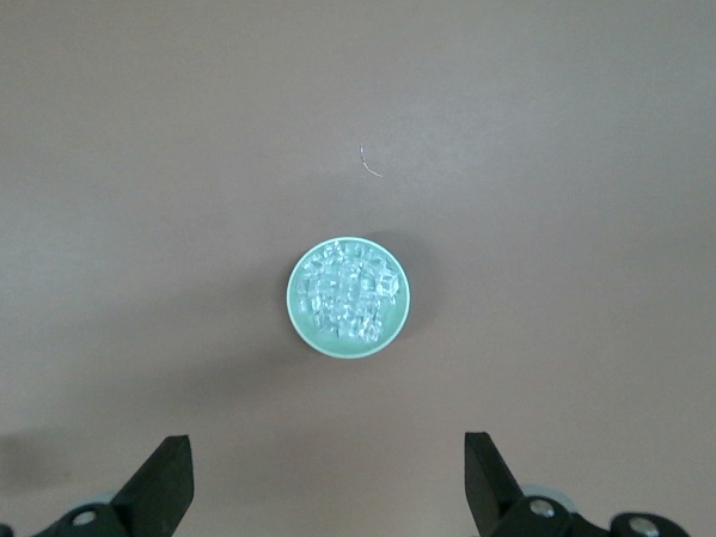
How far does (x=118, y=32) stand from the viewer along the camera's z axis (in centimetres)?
51.9

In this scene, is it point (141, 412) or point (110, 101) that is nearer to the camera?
point (110, 101)

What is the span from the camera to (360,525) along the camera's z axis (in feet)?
1.958

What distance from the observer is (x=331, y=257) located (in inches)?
20.39

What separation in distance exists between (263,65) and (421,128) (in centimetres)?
19.2

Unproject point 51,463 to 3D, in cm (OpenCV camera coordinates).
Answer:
(-39.5, 25.2, 58.9)

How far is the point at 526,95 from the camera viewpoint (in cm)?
52.5

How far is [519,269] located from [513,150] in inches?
5.51

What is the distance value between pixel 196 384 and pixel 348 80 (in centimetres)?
40.7

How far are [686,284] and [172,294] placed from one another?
621 millimetres

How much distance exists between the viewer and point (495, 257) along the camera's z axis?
0.550m

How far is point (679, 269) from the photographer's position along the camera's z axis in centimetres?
55.0

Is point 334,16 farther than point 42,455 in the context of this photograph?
No

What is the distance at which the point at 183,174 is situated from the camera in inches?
21.24

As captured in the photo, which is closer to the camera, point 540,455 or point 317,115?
point 317,115

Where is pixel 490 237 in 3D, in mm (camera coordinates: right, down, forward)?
(157, -37, 547)

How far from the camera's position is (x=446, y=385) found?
57.1 cm

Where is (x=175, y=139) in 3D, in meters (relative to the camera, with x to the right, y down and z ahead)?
(-0.211, -0.149, 0.534)

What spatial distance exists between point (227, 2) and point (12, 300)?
438 millimetres

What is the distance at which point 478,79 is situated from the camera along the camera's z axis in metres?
0.523

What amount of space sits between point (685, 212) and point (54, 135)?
0.745 m
